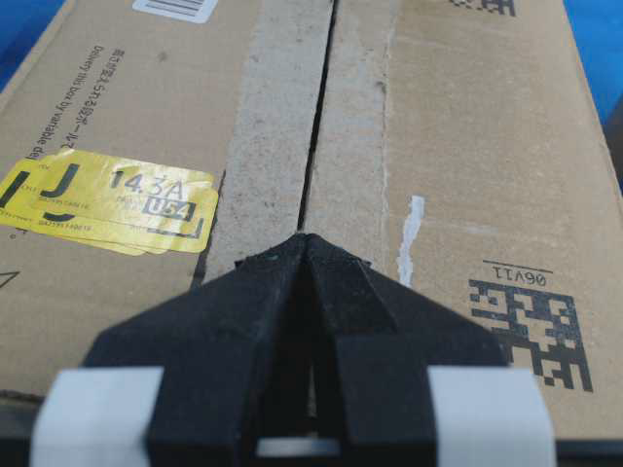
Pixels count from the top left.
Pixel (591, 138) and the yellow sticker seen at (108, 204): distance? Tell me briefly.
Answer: About 5.9 in.
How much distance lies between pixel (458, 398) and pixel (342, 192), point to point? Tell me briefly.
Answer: roughly 4.6 in
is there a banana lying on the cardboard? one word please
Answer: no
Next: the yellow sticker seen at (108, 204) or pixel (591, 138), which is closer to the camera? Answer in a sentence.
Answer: That would be the yellow sticker seen at (108, 204).
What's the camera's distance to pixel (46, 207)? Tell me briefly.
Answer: 6.6 in or so.
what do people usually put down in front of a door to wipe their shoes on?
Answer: a doormat
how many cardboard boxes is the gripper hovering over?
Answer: there's one cardboard box under the gripper.
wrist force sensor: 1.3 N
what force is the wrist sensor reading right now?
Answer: the wrist sensor is reading 1.3 N.
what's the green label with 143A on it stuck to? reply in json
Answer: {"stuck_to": "cardboard box", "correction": "the label is yellow, not green"}
